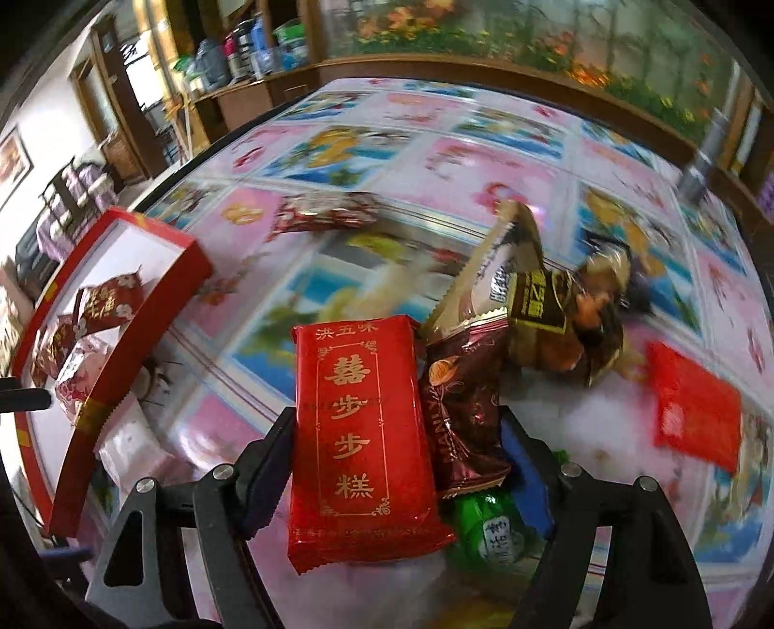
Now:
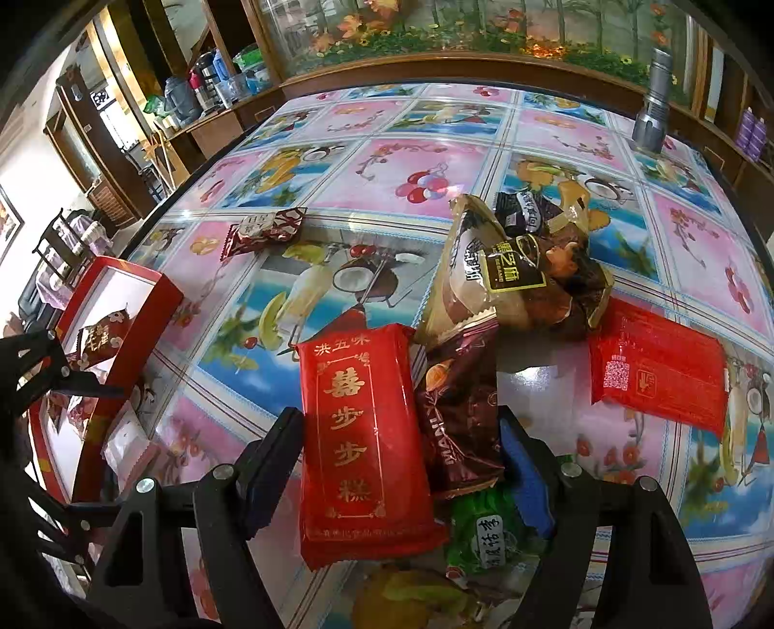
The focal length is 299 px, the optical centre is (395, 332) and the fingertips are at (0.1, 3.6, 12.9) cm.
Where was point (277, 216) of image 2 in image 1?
[345, 197]
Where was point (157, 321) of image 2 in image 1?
[179, 294]
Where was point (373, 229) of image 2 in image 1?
[459, 235]
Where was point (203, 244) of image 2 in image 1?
[241, 212]
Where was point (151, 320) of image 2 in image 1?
[173, 291]
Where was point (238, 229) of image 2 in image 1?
[297, 203]
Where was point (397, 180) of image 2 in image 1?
[475, 187]
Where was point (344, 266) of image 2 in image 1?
[428, 270]
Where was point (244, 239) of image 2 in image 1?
[306, 216]
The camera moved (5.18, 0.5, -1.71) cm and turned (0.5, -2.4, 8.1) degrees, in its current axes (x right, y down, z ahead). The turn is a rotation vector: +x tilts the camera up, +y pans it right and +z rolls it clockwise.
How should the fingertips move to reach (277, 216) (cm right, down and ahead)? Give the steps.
In image 1: (345, 197)
Lens distortion: too large to triangulate
Estimated depth ≈ 19.8 cm
Right of the camera ≈ -8.7 cm
Down from the camera ≈ -8.7 cm
From the fingertips = (right, down, depth) - fingertips = (-8.7, -8.7, 19.8) - (0.1, 3.6, 12.9) = (-8.8, -12.3, 6.9) cm
Between the fingers? no
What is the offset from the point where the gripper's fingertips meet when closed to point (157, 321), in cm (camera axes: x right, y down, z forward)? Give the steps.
In image 1: (179, 294)
Lens distortion: too large to triangulate
Estimated depth ≈ 18.3 cm
Right of the camera ≈ -19.1 cm
Down from the camera ≈ -0.9 cm
From the fingertips = (right, down, depth) - fingertips = (-19.1, -0.9, 18.3) - (0.1, 3.6, 12.9) = (-19.2, -4.5, 5.4) cm
Between the fingers? no
